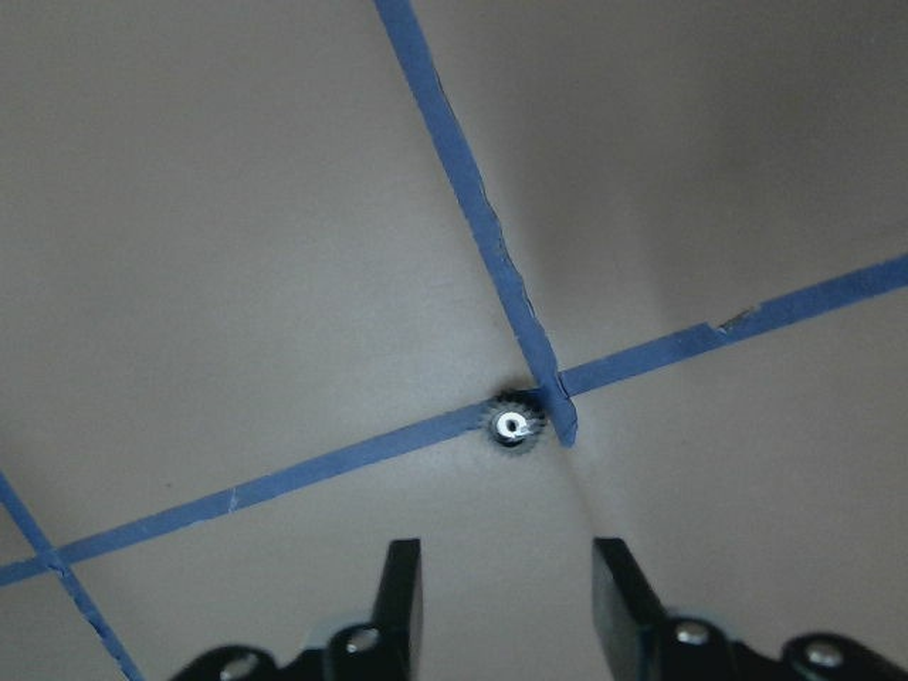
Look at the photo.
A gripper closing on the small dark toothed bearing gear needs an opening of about 0.8 inches.
